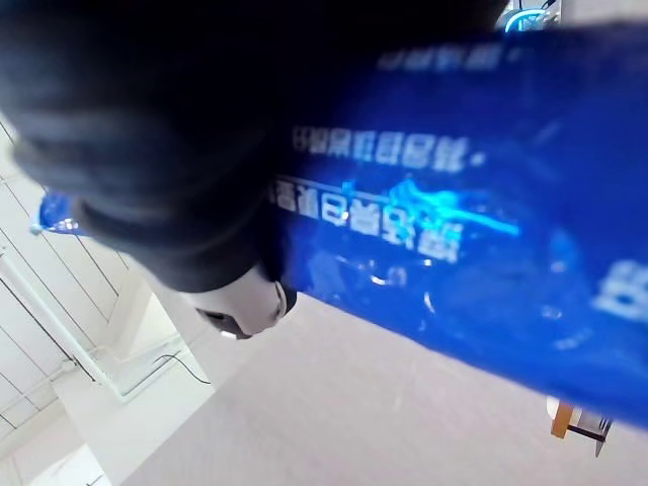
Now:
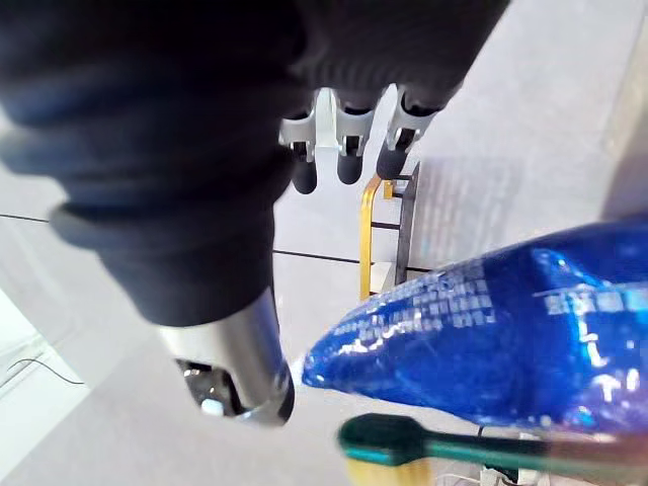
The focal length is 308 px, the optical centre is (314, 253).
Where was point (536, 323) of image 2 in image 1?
moved
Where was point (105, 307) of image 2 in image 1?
hidden
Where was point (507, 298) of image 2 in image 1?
moved
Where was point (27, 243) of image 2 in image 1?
hidden
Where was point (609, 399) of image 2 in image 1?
moved
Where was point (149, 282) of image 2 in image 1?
on the gripper
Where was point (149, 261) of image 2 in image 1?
on the gripper
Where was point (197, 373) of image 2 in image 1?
on the gripper
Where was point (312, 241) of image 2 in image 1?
hidden
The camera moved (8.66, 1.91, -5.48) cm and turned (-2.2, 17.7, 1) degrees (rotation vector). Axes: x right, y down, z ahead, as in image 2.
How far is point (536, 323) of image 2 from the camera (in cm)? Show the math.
In image 1: it moved, so can't triangulate
Estimated depth ≈ 8.4 cm
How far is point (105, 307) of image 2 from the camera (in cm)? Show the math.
In image 1: hidden, so can't triangulate
Estimated depth ≈ 99.0 cm
